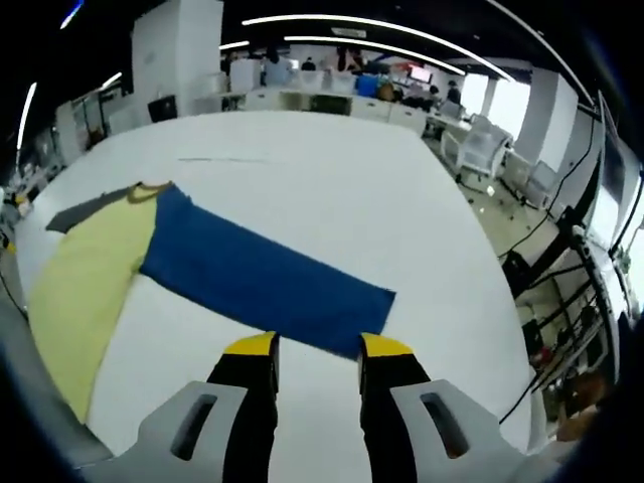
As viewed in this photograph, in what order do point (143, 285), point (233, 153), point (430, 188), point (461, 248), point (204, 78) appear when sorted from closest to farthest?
point (143, 285)
point (461, 248)
point (430, 188)
point (233, 153)
point (204, 78)

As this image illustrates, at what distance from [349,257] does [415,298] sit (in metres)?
0.092

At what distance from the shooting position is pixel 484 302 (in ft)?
0.686

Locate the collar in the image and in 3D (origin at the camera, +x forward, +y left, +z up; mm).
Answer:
(149, 190), at (340, 360, 109)

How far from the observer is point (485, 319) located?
0.628 feet

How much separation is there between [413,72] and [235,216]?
5183mm

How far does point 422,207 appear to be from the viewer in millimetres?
348

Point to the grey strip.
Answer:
(86, 209)

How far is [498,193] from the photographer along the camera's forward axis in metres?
2.319

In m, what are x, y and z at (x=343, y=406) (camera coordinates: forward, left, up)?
(0.136, -0.021, -0.134)

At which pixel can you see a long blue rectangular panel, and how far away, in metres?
(267,277), 0.225 metres

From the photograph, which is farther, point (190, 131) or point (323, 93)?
point (323, 93)

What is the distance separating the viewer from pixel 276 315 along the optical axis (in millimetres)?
193

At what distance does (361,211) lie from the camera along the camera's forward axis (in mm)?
321

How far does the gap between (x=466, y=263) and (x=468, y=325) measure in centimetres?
10.6

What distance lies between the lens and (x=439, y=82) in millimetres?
3262

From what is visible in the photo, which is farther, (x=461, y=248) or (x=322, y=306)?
(x=461, y=248)

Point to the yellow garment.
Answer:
(86,287)

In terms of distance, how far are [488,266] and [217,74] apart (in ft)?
9.716

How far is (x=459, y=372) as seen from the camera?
5.88 inches

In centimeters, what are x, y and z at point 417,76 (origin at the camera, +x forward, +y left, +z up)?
(326.2, -217.7, 363.7)
